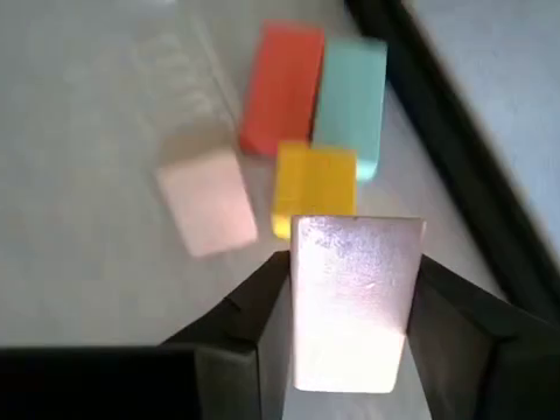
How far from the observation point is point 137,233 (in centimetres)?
17.1

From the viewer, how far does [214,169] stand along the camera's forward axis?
0.486 feet

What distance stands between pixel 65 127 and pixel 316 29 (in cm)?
13.4

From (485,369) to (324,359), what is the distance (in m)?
0.051

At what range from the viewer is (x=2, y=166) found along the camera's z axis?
0.180 meters

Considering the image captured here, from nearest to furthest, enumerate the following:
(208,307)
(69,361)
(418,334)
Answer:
(69,361) < (418,334) < (208,307)

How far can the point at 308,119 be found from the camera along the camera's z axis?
169 mm

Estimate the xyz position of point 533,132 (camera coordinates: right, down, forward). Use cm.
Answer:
(12.6, -3.9, 18.0)

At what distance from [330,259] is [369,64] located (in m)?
0.123

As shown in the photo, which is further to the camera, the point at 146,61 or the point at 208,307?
the point at 146,61

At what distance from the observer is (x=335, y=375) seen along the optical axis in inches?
4.19

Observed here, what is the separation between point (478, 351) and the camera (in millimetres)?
61

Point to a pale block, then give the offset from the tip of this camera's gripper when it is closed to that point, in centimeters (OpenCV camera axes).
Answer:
(354, 305), offset (0.1, 0.5, -1.5)

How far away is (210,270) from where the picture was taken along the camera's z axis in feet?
0.544

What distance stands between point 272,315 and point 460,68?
0.177 metres

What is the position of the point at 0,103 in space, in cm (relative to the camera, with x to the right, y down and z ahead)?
(-13.3, -5.1, 18.9)

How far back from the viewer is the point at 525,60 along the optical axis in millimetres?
194
